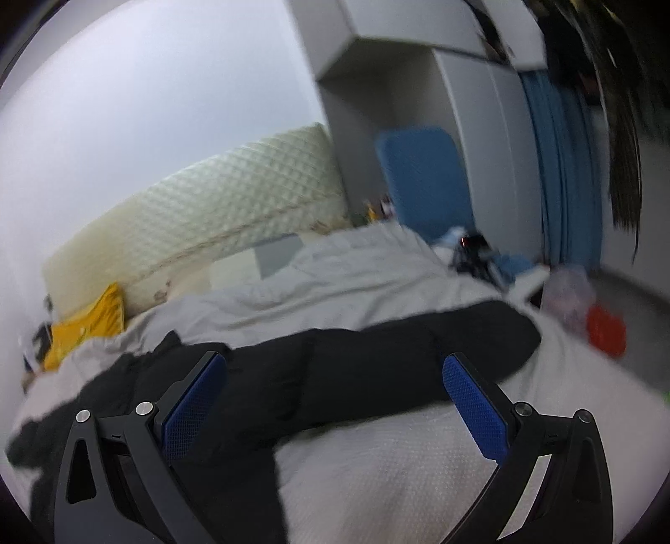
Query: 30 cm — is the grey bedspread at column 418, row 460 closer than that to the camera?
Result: Yes.
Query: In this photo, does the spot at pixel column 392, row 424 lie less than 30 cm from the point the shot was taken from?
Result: Yes.
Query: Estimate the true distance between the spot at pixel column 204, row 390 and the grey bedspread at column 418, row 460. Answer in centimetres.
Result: Roughly 22.1 cm.
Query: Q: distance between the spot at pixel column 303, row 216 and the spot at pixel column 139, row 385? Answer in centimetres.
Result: Roughly 86.3 cm.
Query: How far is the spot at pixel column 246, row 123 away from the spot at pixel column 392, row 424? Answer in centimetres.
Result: Roughly 113.4 cm.
